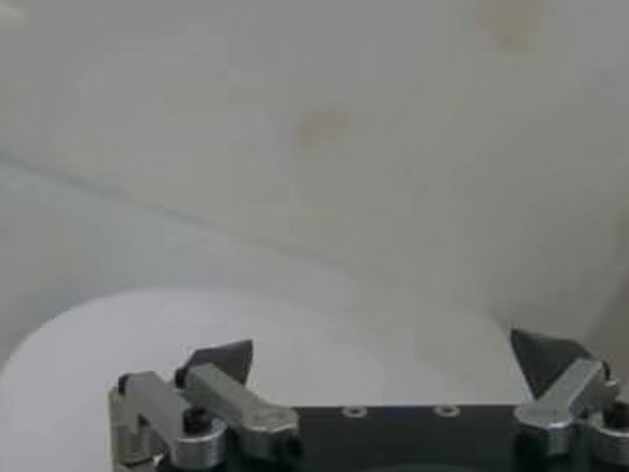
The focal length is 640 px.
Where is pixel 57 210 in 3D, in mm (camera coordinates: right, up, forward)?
(-242, 25, 619)

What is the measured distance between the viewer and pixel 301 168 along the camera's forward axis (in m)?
0.695

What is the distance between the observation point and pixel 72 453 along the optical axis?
327 mm

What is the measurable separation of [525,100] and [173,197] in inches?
15.54

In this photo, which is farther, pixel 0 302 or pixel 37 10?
pixel 37 10

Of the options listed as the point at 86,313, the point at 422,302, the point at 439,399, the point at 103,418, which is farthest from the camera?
the point at 422,302

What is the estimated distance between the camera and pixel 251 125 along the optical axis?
26.73 inches

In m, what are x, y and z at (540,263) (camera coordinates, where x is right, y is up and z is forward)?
(0.265, -0.032, 0.737)

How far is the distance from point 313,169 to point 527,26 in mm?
272

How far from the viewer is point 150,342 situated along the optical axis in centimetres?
43.9

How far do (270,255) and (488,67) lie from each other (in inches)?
12.06

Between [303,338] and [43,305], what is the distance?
19.0cm

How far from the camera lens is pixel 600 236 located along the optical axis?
727 millimetres

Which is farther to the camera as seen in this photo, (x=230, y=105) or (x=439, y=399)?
(x=230, y=105)

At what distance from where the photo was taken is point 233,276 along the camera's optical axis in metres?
0.611

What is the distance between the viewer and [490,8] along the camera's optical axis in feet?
2.102

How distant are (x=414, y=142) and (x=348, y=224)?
0.382 feet

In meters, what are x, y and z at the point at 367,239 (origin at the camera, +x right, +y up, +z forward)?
(0.061, -0.004, 0.724)

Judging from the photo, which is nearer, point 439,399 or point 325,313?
point 439,399

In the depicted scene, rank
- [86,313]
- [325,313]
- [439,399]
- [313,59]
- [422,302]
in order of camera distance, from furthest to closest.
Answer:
1. [422,302]
2. [313,59]
3. [325,313]
4. [439,399]
5. [86,313]

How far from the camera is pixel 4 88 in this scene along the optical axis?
66.5cm

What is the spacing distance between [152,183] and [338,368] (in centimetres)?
32.0

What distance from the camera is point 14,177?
2.168ft
